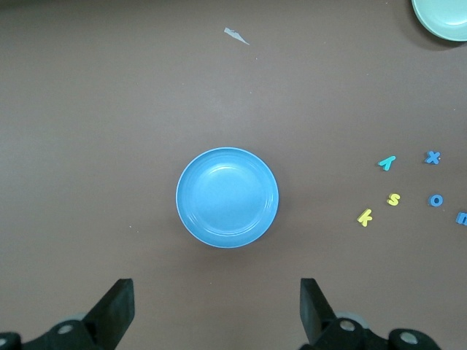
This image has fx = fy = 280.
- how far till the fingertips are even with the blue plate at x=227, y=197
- 398 millimeters.
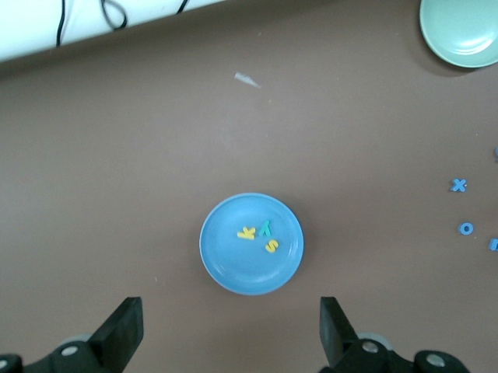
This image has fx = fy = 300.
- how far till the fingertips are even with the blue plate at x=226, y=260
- 418 millimeters.
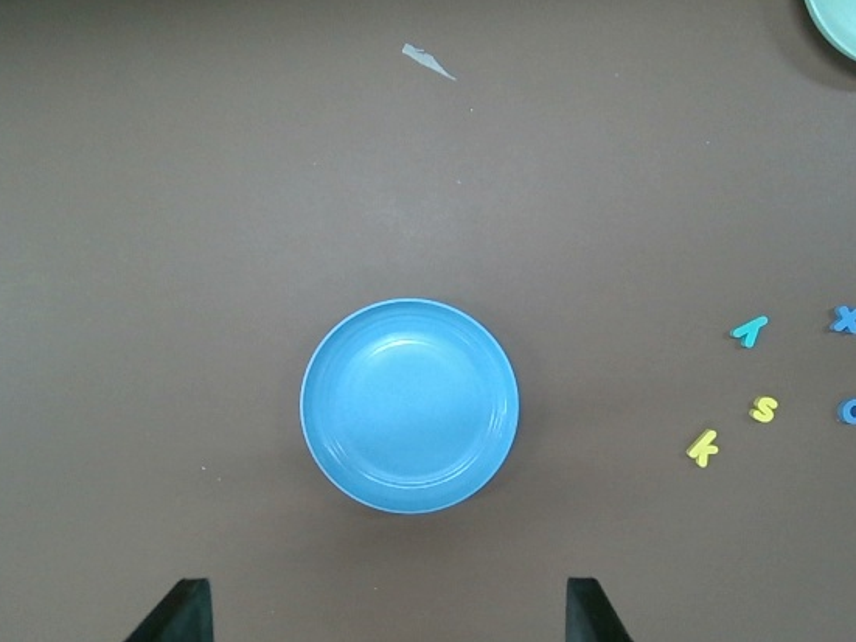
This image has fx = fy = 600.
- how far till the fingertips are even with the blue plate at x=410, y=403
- 398 millimeters.
